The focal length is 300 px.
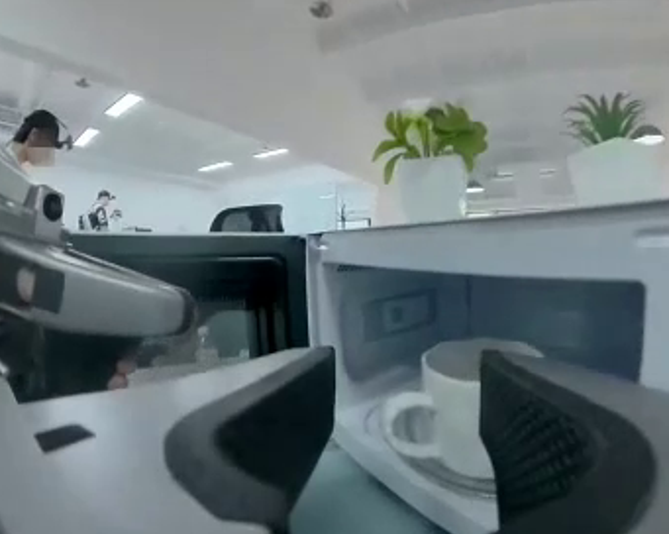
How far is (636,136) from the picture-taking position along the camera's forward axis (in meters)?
0.120

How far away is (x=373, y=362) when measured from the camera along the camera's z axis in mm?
389

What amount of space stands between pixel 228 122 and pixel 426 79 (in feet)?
9.488

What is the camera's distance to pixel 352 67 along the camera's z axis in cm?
373.3

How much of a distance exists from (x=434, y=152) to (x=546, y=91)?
4.808 meters

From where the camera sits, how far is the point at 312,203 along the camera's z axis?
5505mm

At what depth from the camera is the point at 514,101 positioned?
3544 millimetres

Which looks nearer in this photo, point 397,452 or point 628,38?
point 397,452

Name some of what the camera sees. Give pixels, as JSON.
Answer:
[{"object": "cup", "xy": [460, 403]}]

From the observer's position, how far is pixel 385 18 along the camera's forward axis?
2.713 metres

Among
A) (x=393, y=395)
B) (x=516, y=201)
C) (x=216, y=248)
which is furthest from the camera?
(x=516, y=201)

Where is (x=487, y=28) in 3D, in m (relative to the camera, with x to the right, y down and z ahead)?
(1.726, -2.868, 2.500)

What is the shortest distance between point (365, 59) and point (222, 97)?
6.952 ft

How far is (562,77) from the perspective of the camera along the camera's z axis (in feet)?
9.143

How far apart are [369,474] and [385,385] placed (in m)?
0.113

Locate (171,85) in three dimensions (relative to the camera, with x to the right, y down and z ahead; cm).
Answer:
(-154.3, -151.2, 228.9)

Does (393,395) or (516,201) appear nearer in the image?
(393,395)

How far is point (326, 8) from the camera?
1.945 meters
